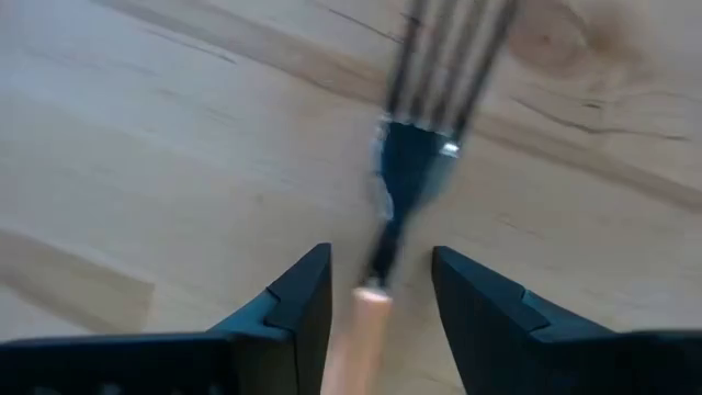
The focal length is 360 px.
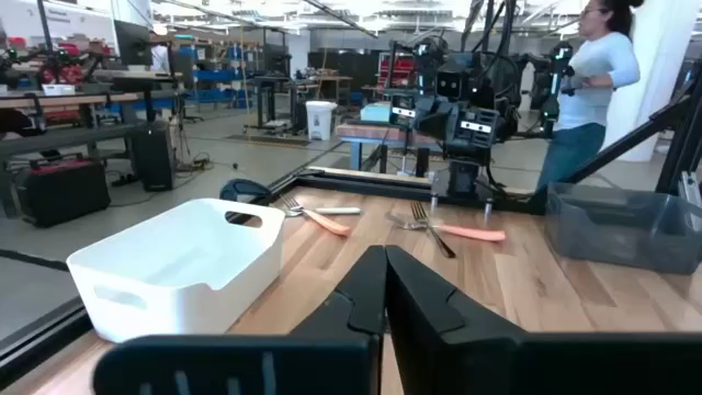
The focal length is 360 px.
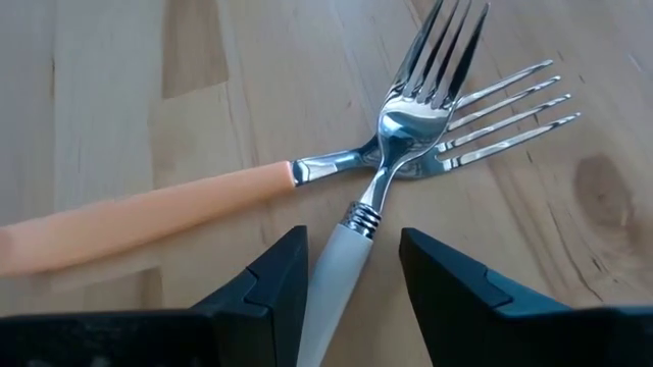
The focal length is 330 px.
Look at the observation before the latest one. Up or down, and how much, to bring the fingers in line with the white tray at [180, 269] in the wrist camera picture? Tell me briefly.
Around 7.1 in down, I think.

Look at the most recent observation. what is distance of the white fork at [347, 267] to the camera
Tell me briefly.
Roughly 3.8 in.

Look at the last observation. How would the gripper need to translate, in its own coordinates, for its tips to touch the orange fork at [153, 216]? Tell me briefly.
2.8 in left, 0.3 in up and 0.1 in forward in the hand's frame.

